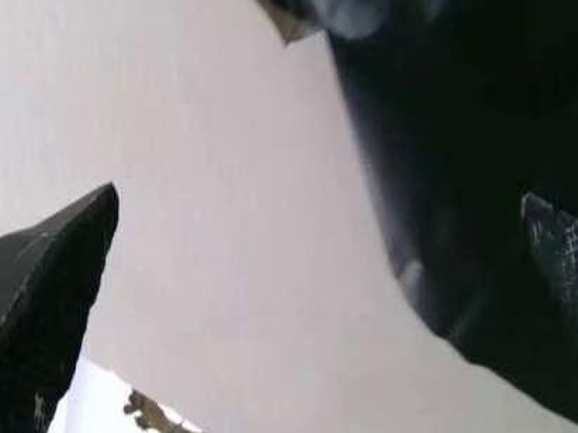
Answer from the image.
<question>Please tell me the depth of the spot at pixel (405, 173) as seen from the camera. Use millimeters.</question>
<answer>265</answer>
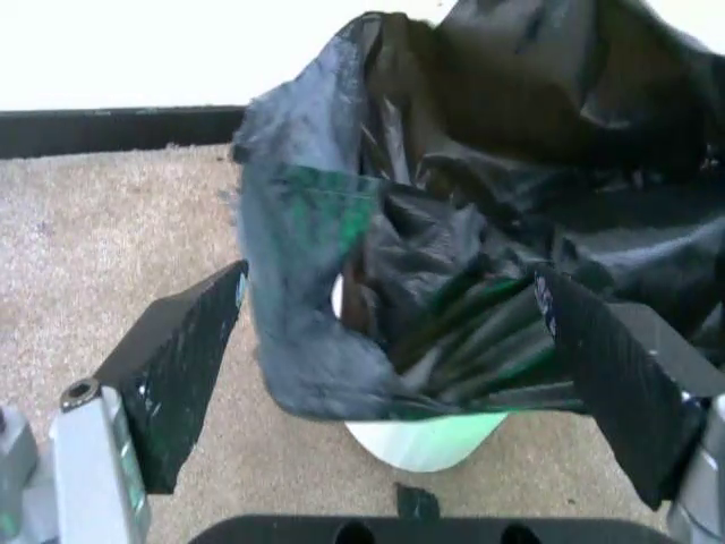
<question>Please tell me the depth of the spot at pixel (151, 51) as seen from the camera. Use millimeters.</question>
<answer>492</answer>
